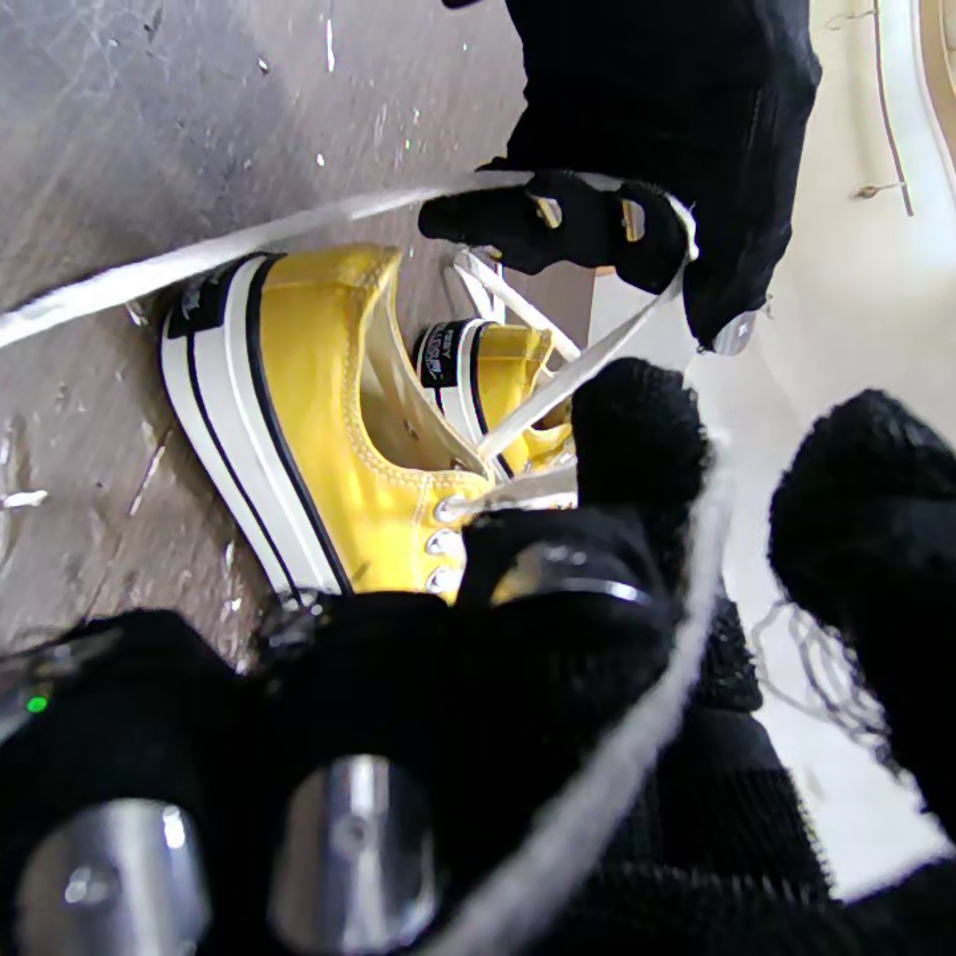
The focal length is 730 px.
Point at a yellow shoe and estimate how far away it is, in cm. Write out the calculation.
Pixel: (347, 473)
Edge pixels: (213, 481), (425, 396)
Apparent size = sqrt((425 - 213)**2 + (481 - 396)**2) = 228 px
Actual size ~ 7.0 cm
Distance from the camera = focal length * actual size / apparent size = 730 * 7.0 / 228 = 22.4 cm
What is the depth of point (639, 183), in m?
0.237
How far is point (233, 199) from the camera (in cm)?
24.5
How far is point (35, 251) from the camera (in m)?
0.166
